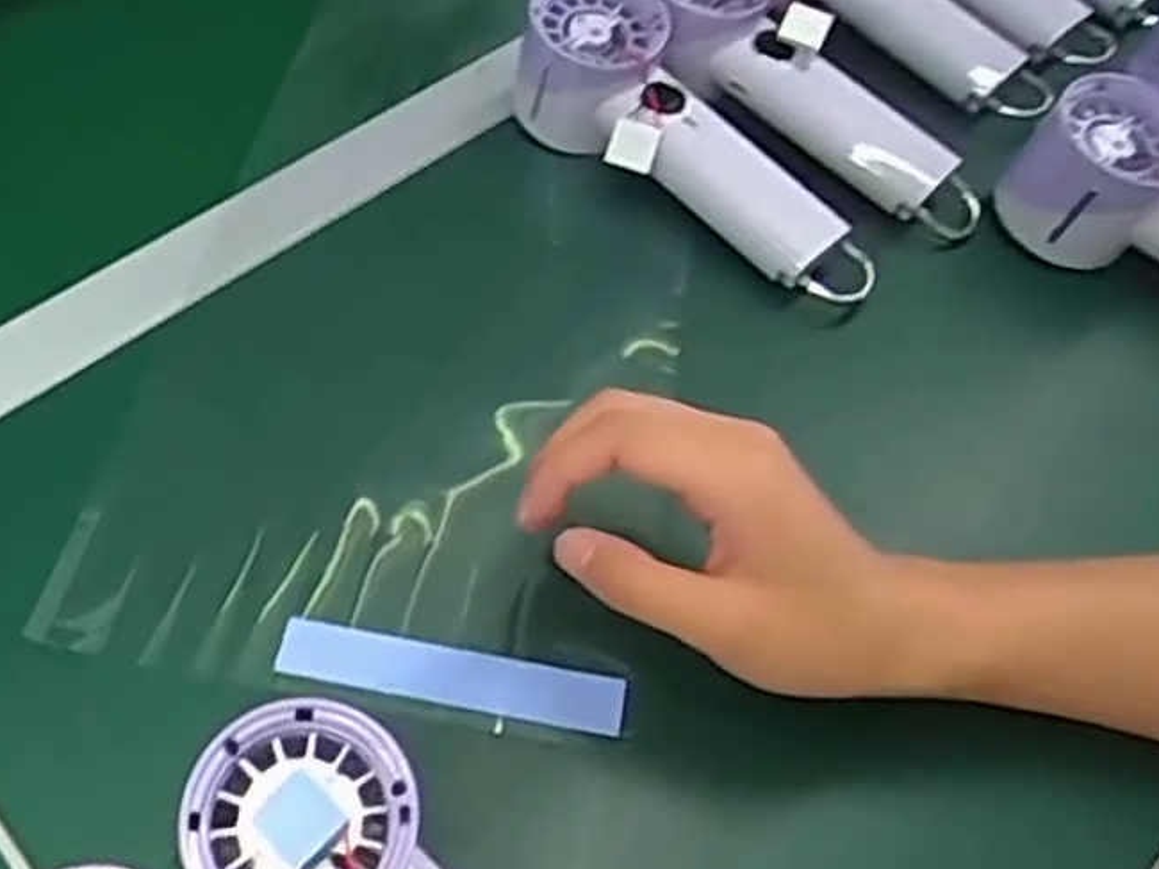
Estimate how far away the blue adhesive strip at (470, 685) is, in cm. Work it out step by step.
Opposite edges: (279, 646), (627, 710)
Physical size ≈ 12.1 cm
Size in the image = sqrt((627 - 279)^2 + (710 - 646)^2) = 354 px
Focal length ≈ 1220 px
Distance from the camera = focal length * physical size / size in the image = 1220 * 12.1 / 354 = 41.7 cm
